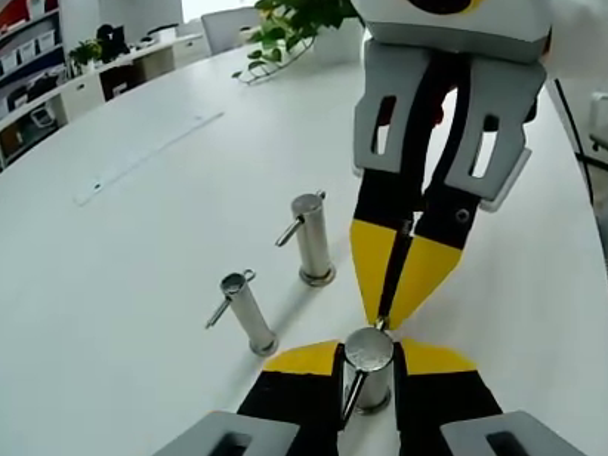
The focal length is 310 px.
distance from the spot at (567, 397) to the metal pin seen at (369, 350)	143 mm
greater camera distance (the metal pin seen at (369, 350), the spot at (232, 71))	The spot at (232, 71)
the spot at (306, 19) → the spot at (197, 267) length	674 mm
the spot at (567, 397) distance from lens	120 mm
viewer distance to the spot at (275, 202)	304 mm
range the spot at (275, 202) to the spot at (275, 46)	568 mm
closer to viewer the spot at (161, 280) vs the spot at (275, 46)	The spot at (161, 280)
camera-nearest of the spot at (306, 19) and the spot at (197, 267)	The spot at (197, 267)
